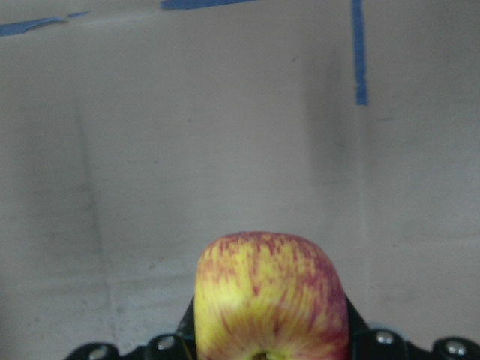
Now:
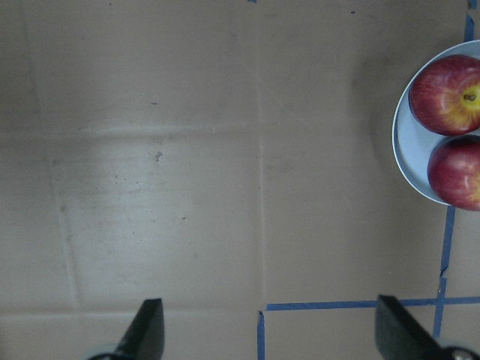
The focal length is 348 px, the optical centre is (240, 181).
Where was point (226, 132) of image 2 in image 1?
[334, 260]
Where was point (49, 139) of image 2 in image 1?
[114, 282]
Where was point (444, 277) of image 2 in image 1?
out of view
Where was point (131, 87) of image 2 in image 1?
[215, 214]
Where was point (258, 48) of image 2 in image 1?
[371, 158]
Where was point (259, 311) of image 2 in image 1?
out of view
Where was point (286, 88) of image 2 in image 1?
[409, 203]
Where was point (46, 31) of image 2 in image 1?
[110, 156]
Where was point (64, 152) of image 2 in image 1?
[132, 297]
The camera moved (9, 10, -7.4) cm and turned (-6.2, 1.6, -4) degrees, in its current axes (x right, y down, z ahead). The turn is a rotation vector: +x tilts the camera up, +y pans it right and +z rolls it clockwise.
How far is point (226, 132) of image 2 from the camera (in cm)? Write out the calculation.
Match in image 1: (334, 260)
Lens distortion: small
Without the rotation = (334, 260) rotated by (6.2, -1.6, 4) degrees = (318, 227)
Shift in y = 227 - 132 = 95 px
Pixels from centre = 227 - 181 = 46 px
Depth = (focal length * move down - pixels from centre * move ahead) / shift = (348 * 10 - 46 * (-7.4)) / 95 = (3480 - (-340.4)) / 95 = 3820.4 / 95 = 40.2 cm
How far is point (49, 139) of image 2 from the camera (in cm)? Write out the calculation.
Match in image 1: (114, 282)
Lens distortion: small
Without the rotation = (114, 282) rotated by (6.2, -1.6, 4) degrees = (101, 234)
Shift in y = 234 - 139 = 95 px
Pixels from centre = 234 - 181 = 53 px
Depth = (focal length * move down - pixels from centre * move ahead) / shift = (348 * 10 - 53 * (-7.4)) / 95 = (3480 - (-392.2)) / 95 = 3872.2 / 95 = 40.8 cm
